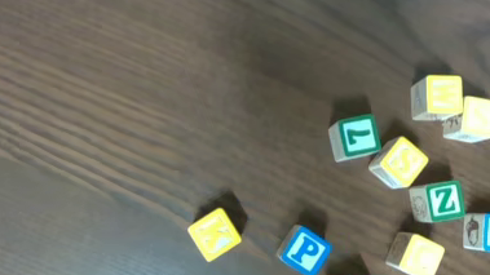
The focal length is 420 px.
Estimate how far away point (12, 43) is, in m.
0.334
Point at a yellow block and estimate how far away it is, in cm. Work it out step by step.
Position in the image: (213, 234)
Opposite edges: (203, 216), (225, 251)
Apparent size = √((225 − 203)² + (251 − 216)²) = 41 px
Real size ≈ 3.1 cm
Depth = focal length × real size ÷ apparent size = 420 × 3.1 ÷ 41 = 31.8 cm
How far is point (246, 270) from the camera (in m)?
0.347
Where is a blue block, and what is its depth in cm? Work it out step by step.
Position in the image: (307, 252)
Opposite edges: (290, 242), (323, 264)
Apparent size = √((323 − 290)² + (264 − 242)²) = 40 px
Real size ≈ 3.1 cm
Depth = focal length × real size ÷ apparent size = 420 × 3.1 ÷ 40 = 32.5 cm
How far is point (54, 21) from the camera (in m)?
0.338
